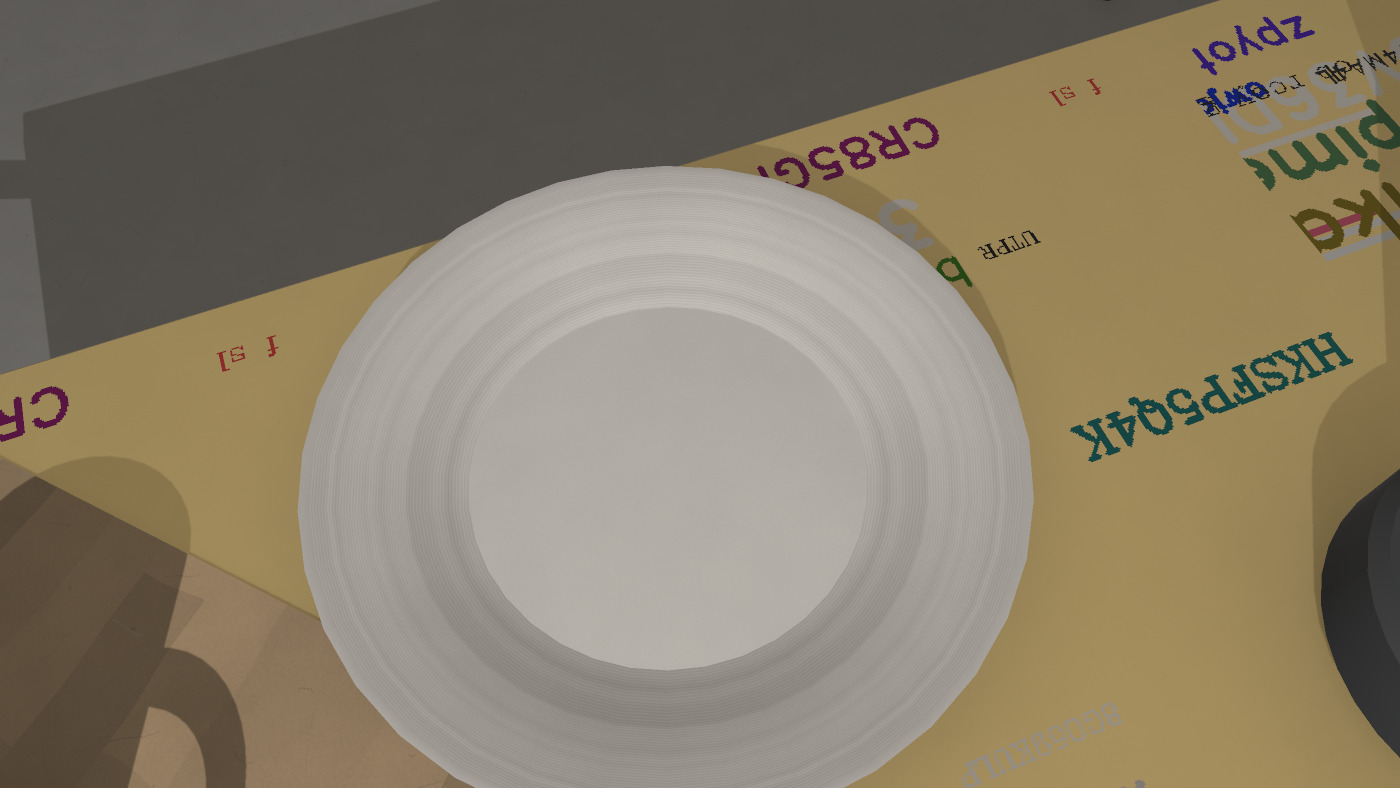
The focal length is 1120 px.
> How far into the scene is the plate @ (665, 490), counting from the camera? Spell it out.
Thirty-five centimetres.
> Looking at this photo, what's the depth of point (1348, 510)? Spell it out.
Thirty-five centimetres.
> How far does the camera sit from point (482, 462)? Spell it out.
Thirty-six centimetres.
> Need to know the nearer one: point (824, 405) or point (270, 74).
Point (824, 405).
